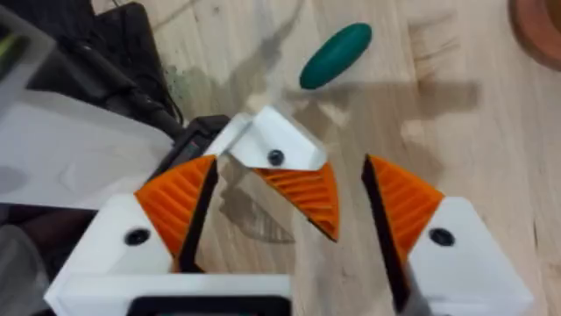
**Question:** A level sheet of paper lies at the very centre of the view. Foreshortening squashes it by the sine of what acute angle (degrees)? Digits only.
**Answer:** 72

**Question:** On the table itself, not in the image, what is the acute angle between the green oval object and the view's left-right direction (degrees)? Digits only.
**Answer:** 43

